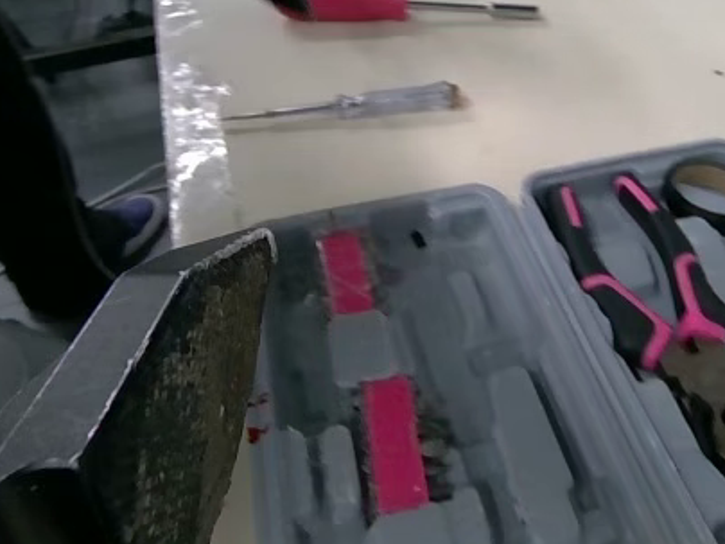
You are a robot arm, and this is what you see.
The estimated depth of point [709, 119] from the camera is 357 millimeters.
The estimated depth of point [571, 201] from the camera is 299 millimeters.
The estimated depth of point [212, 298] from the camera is 81 millimeters.
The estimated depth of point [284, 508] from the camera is 231 millimeters.
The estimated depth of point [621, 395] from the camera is 240 millimeters.
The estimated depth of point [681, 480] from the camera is 219 millimeters.
